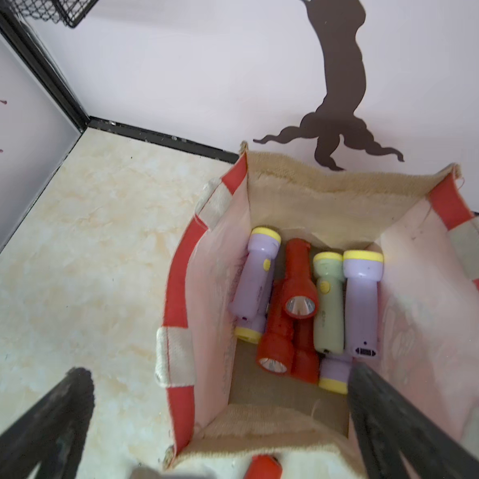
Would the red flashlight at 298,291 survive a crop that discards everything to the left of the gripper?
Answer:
yes
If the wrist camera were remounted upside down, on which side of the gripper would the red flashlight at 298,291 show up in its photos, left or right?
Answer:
left
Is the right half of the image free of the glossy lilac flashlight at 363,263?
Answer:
no
